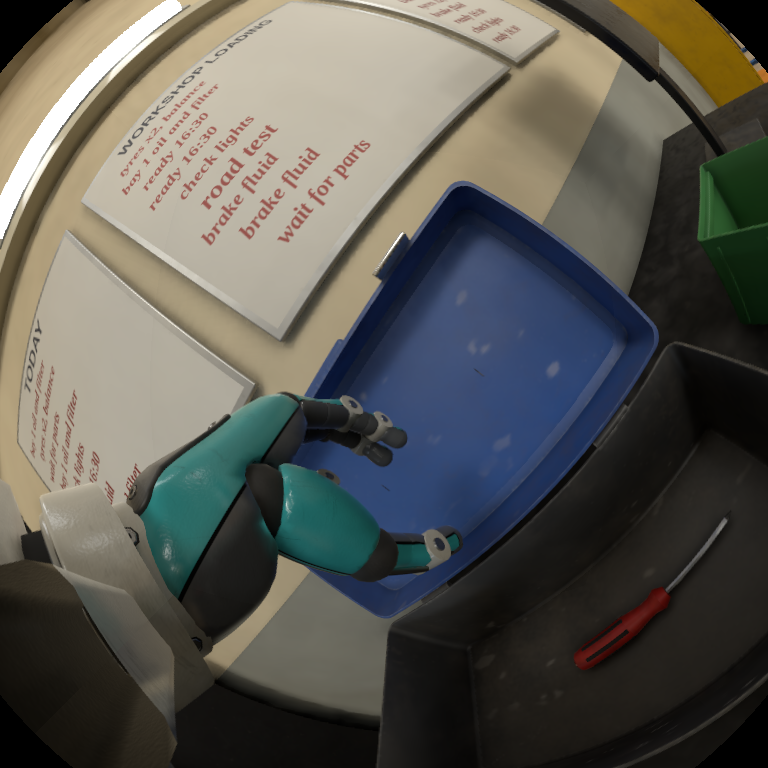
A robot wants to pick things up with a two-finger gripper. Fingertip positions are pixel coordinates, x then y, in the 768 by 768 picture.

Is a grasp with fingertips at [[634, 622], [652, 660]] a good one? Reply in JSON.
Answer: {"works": false, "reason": "finger_hits_object"}

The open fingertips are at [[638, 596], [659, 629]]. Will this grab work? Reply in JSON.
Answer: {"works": true}

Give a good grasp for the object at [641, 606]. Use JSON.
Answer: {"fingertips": [[650, 585], [674, 615]]}

